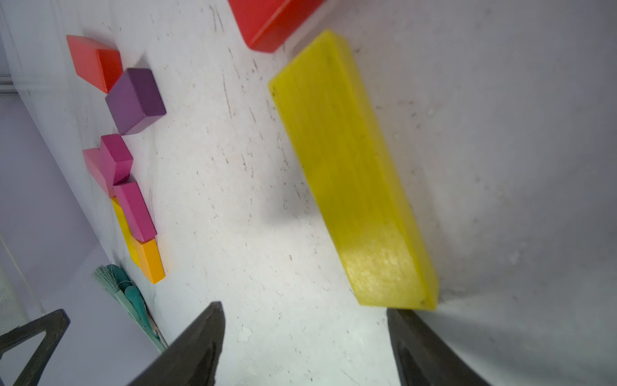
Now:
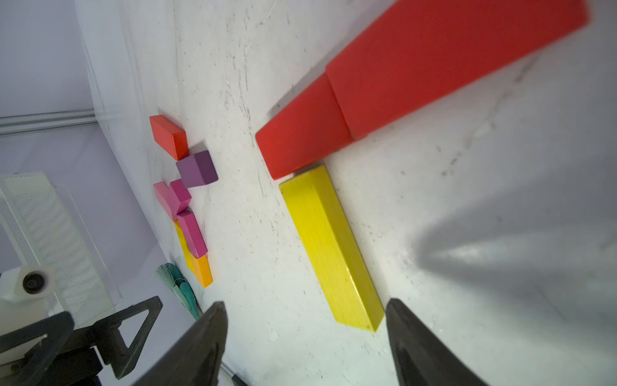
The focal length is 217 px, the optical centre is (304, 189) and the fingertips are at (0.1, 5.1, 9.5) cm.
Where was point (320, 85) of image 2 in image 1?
out of view
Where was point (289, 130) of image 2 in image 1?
out of view
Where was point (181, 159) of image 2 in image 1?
[111, 87]
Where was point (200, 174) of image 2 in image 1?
[137, 101]
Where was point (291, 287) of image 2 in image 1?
[271, 255]
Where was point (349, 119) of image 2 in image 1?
out of view
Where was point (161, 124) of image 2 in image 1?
[82, 41]
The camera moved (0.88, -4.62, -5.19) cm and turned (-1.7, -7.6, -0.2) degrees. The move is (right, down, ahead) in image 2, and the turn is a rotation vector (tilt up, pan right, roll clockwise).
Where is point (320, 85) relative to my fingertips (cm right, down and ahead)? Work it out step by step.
In image 1: out of view, so can't triangulate
Depth ≈ 8.9 cm
Right of the camera ≈ 0.7 cm
Down from the camera ≈ -4.0 cm
Offset = (right, down, depth) - fingertips = (0.7, -4.0, 8.9) - (0.1, 5.1, 9.5) = (0.6, -9.1, -0.6) cm
If I closed now, would that point be between the fingertips? no
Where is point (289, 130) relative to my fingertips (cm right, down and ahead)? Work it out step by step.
In image 1: out of view, so can't triangulate
Depth ≈ 11.0 cm
Right of the camera ≈ -0.8 cm
Down from the camera ≈ -2.8 cm
Offset = (right, down, depth) - fingertips = (-0.8, -2.8, 11.0) - (0.1, 5.1, 9.5) = (-0.9, -7.9, 1.5) cm
If I closed now, would that point be between the fingertips? no
